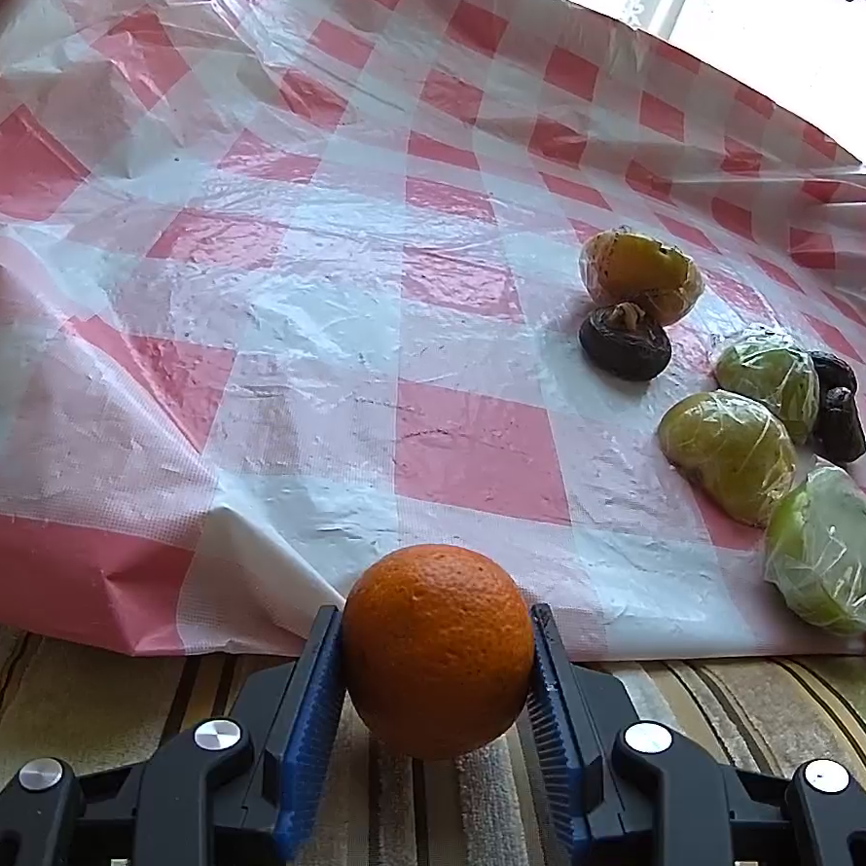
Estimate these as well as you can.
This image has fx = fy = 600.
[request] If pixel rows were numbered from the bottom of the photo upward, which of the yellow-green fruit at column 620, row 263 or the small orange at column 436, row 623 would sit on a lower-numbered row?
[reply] The small orange
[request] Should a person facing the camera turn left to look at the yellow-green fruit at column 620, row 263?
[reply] Yes
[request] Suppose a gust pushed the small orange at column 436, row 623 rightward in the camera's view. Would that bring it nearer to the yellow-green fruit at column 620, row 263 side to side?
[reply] Yes
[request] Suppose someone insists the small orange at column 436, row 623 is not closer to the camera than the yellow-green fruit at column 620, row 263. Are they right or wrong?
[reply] Wrong
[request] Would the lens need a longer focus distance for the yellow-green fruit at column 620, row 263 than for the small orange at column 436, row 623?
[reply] Yes
